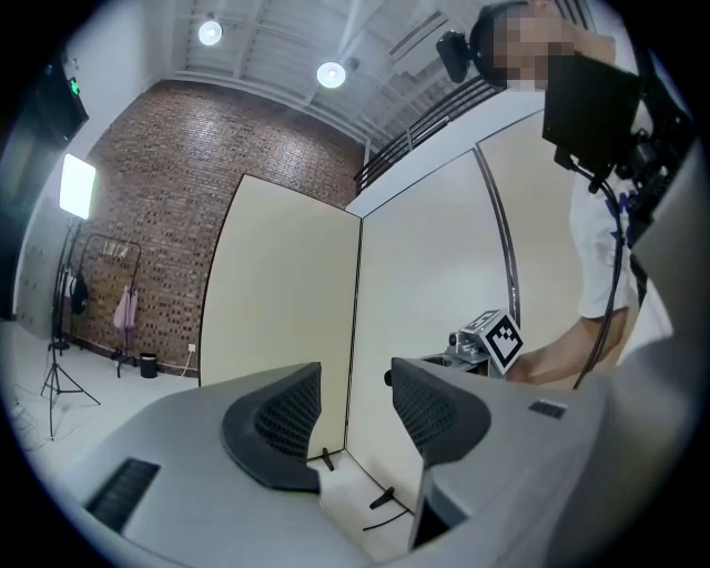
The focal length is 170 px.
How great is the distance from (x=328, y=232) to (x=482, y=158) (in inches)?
36.09

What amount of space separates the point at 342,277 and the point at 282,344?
53.7 cm

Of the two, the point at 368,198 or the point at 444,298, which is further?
the point at 368,198

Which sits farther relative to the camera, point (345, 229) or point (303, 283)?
point (345, 229)

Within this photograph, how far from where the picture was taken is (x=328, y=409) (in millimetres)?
897

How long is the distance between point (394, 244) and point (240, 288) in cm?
83.8

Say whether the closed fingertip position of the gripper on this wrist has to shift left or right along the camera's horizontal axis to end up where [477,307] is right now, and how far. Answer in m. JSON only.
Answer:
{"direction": "right", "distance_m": 0.393}

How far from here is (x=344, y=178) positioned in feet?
10.26

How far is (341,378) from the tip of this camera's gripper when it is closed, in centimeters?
105.2

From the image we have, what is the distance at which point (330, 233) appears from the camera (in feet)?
3.50

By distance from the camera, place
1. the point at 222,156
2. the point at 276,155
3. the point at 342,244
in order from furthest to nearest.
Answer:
the point at 276,155 > the point at 222,156 > the point at 342,244

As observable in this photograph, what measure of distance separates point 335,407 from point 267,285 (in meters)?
0.87

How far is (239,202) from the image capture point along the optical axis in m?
0.77

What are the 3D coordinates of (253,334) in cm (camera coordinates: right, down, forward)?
(-52.4, 27.7, 74.5)

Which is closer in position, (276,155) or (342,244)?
(342,244)

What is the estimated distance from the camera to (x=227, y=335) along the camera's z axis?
26.56 inches

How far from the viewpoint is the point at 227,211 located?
73.1 cm

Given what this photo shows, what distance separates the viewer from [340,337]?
101.4 centimetres

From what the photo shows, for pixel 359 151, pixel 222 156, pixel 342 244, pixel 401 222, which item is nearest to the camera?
pixel 401 222

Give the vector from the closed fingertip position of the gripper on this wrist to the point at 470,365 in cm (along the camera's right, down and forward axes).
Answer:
(14.0, 5.9, 7.0)

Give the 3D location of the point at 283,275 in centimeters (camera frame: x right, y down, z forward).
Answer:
(-40.5, -2.2, 87.3)

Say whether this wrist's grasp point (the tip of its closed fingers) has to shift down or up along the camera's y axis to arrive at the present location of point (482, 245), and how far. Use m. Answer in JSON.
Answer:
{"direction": "up", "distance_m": 0.172}

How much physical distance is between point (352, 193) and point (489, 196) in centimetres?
311.3

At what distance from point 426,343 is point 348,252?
0.76 metres

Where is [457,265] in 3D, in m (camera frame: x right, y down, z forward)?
(0.376, -0.053, 0.573)

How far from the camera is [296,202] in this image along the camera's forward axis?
37.68 inches

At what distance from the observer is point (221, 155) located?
1.82m
